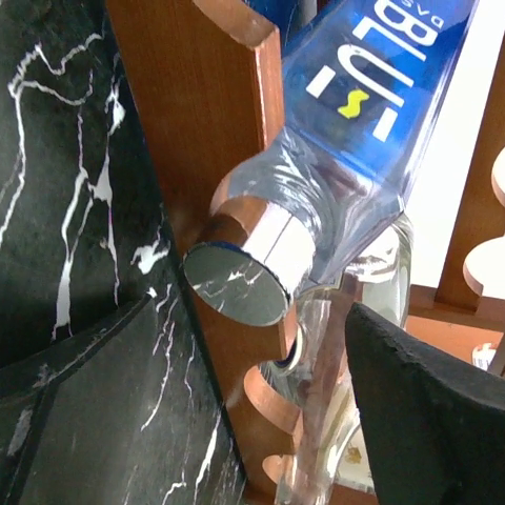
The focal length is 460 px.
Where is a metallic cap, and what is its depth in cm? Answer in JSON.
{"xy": [249, 258], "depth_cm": 12.2}
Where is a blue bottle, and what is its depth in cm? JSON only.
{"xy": [311, 197], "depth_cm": 13.5}
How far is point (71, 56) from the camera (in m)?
0.106
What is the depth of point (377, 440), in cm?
11.1
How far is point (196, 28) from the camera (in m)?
0.103
